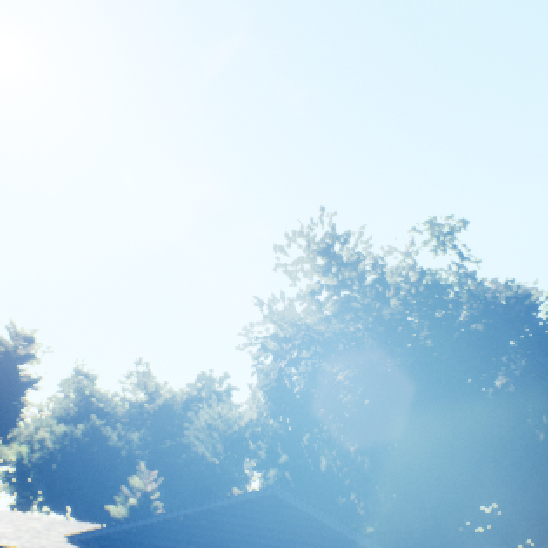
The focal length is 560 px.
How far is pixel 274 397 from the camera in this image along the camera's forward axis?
32312 mm

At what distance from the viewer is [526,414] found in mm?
32801

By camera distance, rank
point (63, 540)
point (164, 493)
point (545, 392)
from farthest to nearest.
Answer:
point (164, 493) → point (545, 392) → point (63, 540)

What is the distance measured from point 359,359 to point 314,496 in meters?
7.86

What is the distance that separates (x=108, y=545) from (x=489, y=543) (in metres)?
27.7

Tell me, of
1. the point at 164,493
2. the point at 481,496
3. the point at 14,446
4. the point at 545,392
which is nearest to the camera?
the point at 481,496

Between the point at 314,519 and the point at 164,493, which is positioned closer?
the point at 314,519

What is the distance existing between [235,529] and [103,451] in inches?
1867

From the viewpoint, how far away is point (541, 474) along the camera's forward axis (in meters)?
32.0

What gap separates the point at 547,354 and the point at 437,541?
13580mm

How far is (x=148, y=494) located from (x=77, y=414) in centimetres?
2455

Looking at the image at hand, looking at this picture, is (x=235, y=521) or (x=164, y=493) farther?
(x=164, y=493)

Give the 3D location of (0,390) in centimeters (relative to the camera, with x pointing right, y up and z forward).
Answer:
(-2308, -1019, 4690)

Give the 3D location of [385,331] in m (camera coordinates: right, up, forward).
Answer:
(6.99, -3.81, 34.37)

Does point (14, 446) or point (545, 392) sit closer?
point (545, 392)

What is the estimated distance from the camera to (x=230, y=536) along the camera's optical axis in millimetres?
15550

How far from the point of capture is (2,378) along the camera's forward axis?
46.6 metres

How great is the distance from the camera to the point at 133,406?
247 ft

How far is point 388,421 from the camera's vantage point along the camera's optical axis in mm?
34463

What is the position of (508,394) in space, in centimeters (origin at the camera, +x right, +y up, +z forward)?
(1454, -761, 3349)

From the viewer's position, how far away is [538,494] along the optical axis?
32.0 m

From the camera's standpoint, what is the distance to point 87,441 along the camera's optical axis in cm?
6107

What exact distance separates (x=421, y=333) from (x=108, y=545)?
22956 millimetres
